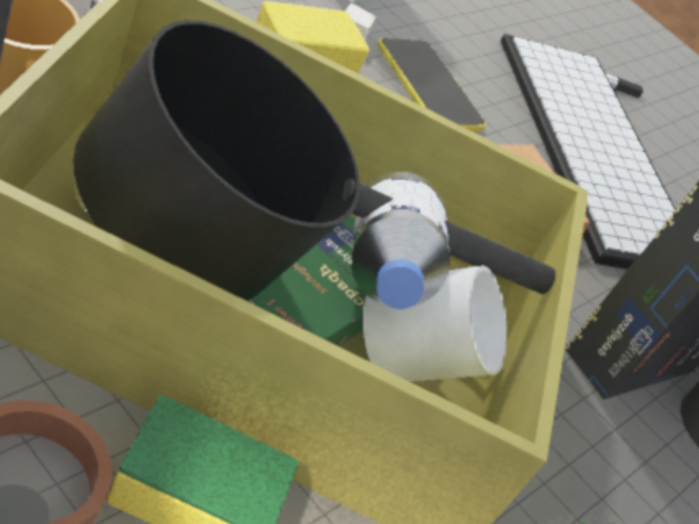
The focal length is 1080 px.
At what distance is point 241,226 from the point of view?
657 mm

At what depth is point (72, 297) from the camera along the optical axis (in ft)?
2.178

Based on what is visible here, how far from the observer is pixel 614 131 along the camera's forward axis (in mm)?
1183

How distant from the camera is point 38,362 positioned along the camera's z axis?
70.3 centimetres

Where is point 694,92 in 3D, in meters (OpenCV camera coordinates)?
(0.434, -0.213, 1.371)

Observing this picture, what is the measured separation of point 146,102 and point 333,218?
0.509ft

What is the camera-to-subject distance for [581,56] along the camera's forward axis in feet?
4.201

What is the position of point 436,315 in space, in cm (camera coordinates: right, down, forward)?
(6.0, 3.7, 74.6)

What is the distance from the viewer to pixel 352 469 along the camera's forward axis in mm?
692

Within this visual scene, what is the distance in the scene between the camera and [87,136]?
2.305 feet

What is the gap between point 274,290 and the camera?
0.786 m

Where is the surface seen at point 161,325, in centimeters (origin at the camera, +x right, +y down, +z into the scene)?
(-11.5, 3.8, 65.9)

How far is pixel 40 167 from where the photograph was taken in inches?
32.32

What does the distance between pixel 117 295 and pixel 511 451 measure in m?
0.255
